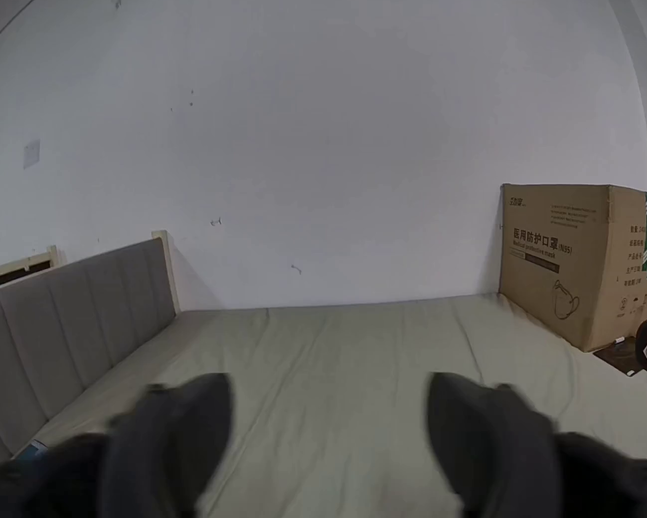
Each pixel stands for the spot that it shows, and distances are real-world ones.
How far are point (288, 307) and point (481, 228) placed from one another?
35.30 inches

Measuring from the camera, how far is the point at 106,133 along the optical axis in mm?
1053

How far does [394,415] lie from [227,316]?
2.664 ft

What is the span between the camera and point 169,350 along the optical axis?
0.827 meters

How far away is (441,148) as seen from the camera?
1.039 m

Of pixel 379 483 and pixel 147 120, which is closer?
pixel 379 483

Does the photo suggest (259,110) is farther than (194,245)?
No

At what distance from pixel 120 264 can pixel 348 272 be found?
870 mm

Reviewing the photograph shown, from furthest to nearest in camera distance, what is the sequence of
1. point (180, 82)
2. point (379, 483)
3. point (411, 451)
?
point (180, 82) → point (411, 451) → point (379, 483)

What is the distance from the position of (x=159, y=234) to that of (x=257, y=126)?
2.070ft

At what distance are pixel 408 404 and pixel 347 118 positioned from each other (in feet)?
3.287

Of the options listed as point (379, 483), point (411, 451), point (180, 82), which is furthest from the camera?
point (180, 82)

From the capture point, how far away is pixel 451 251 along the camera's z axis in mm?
1132

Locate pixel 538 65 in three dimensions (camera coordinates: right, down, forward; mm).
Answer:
(1025, -931, 881)

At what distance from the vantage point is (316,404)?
0.577 m

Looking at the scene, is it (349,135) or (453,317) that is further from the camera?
(349,135)

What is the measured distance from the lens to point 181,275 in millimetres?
1189

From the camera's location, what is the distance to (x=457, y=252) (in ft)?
3.712

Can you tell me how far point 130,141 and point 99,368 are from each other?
1008 millimetres

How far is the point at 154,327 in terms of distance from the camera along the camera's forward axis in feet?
3.191

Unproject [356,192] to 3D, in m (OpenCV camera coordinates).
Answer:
(0.131, -0.265, 1.096)

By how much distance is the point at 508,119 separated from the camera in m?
0.981

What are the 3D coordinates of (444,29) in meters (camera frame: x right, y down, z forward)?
(0.529, -1.007, 0.899)
